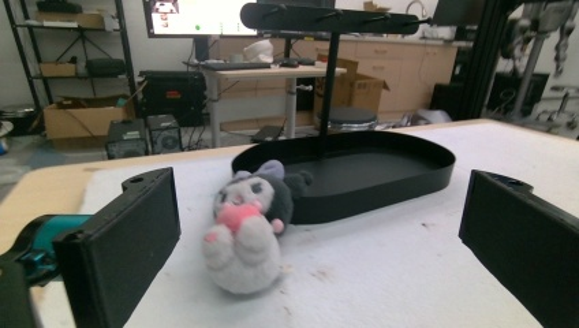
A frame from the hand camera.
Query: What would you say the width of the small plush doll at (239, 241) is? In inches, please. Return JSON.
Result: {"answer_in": 1.7}
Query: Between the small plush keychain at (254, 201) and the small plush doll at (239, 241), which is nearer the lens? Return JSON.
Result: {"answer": "small plush doll"}
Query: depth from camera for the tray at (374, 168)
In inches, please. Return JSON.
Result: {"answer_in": 15.8}
